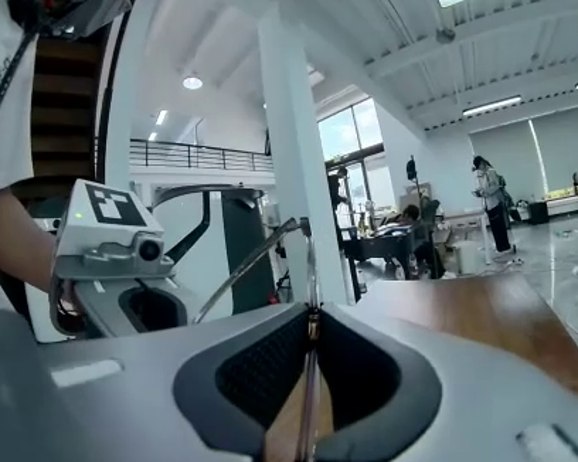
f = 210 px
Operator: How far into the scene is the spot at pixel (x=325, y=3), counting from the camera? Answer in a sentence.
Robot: It's roughly 126cm from the lens.
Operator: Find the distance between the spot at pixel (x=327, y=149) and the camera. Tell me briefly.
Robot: 677cm from the camera.
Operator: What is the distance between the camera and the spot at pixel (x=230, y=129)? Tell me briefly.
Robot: Roughly 678cm.
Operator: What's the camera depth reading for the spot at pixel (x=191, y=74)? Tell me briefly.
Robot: 450cm from the camera.
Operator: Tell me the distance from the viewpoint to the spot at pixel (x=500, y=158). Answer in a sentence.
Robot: I'd say 319cm.
